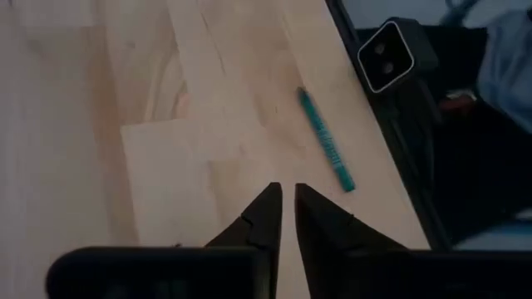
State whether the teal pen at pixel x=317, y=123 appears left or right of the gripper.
right

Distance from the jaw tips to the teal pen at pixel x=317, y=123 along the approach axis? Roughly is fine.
12cm

